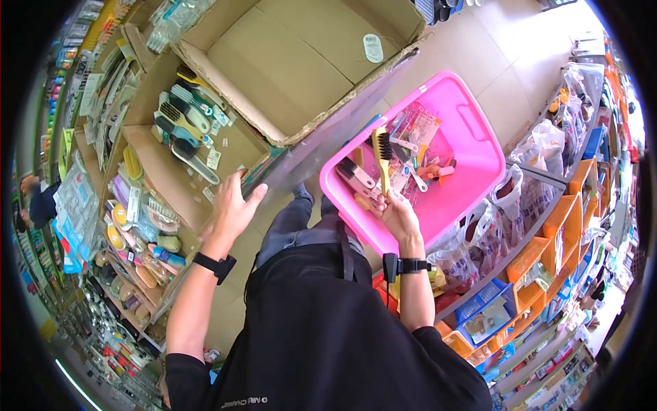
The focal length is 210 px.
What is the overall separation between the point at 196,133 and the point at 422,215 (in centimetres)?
79.9

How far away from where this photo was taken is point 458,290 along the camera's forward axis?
116.0cm

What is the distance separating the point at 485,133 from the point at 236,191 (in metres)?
0.713

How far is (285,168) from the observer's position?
21.09 inches

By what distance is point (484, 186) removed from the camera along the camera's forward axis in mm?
621

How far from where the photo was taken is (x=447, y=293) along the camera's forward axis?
117.2 centimetres

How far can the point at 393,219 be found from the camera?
0.490 metres

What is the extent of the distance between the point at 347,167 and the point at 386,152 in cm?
37.5

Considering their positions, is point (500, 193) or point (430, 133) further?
point (500, 193)

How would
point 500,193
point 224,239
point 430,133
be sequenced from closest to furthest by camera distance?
1. point 224,239
2. point 430,133
3. point 500,193

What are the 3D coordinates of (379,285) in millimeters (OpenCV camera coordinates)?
(278, 479, 1144)

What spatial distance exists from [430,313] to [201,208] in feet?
2.076

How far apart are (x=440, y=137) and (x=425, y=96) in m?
0.191

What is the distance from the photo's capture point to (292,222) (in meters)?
0.756

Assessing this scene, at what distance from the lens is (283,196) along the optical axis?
1117 mm

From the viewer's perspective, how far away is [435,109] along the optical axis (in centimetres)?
68.1

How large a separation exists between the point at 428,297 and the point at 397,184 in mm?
458

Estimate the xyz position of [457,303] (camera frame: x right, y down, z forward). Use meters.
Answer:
(0.539, 0.434, 0.712)

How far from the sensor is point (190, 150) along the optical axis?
479 mm

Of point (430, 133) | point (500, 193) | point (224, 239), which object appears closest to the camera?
point (224, 239)

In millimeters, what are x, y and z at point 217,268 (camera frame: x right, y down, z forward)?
(-205, 117, 322)
